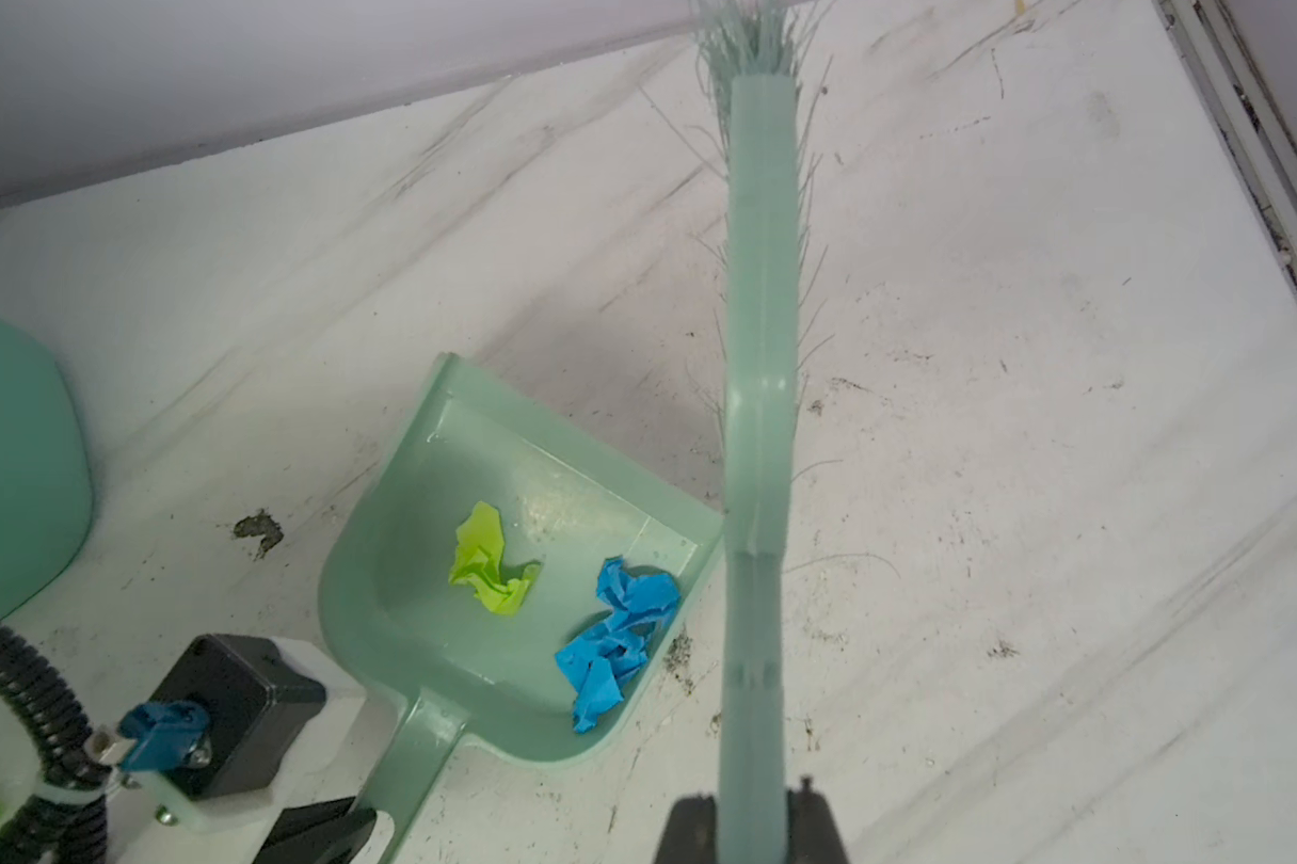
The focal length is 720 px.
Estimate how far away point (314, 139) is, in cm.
50.6
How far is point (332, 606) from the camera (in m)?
0.301
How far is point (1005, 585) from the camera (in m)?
0.349
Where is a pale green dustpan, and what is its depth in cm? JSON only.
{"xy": [489, 445], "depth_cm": 34.7}
